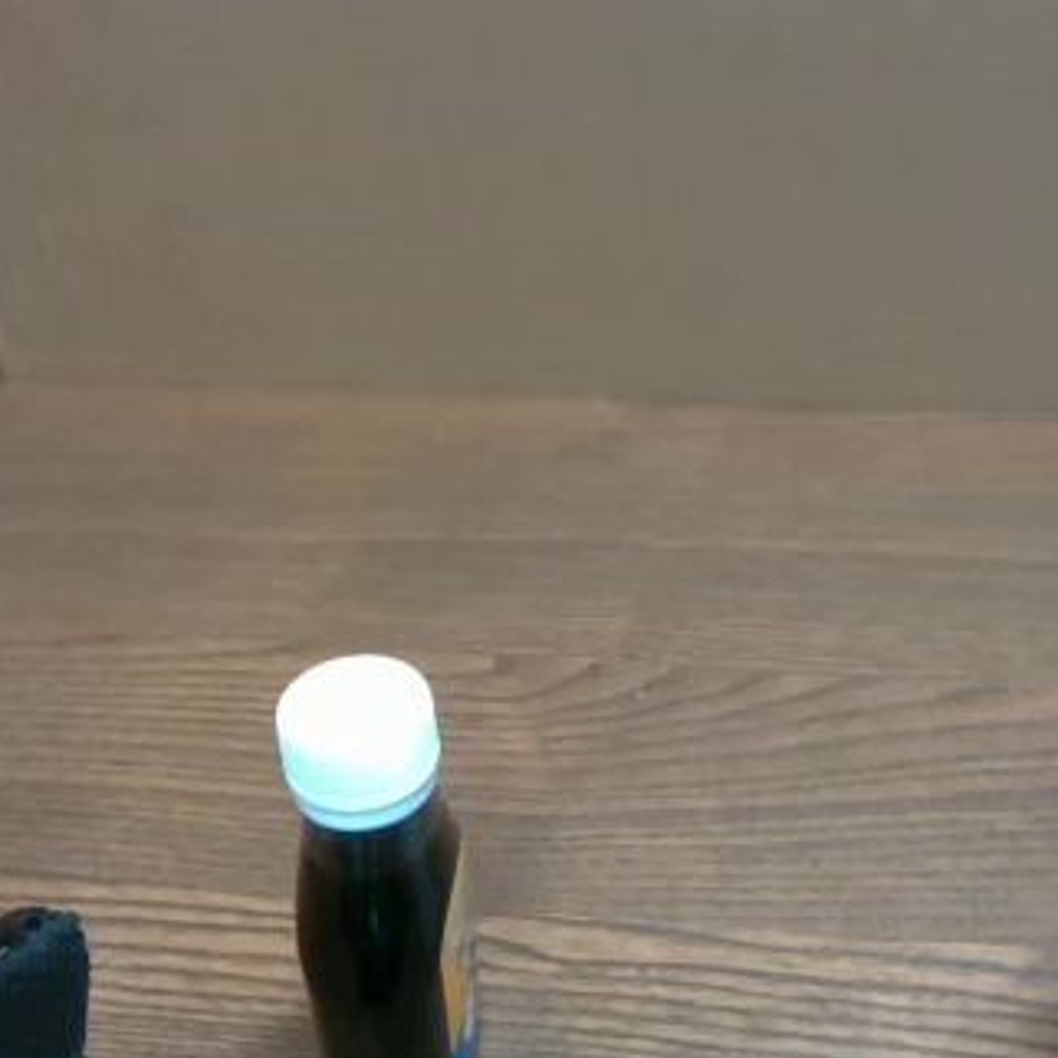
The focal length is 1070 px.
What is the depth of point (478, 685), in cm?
38.7
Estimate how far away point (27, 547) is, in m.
0.48
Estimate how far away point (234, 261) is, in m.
0.58
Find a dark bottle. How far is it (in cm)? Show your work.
Pixel: (386, 947)
Edges: (298, 907), (468, 890)
Span in the image = √((468 − 298)² + (907 − 890)²) = 171 px
Real span ≈ 3.4 cm
Depth = focal length × real span ÷ span in the image = 1070 × 3.4 ÷ 171 = 21.3 cm
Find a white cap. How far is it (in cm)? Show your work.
Pixel: (359, 734)
Edges: (343, 657), (374, 825)
Span in the image = √((374 − 343)² + (825 − 657)²) = 171 px
Real span ≈ 3.4 cm
Depth = focal length × real span ÷ span in the image = 1070 × 3.4 ÷ 171 = 21.3 cm
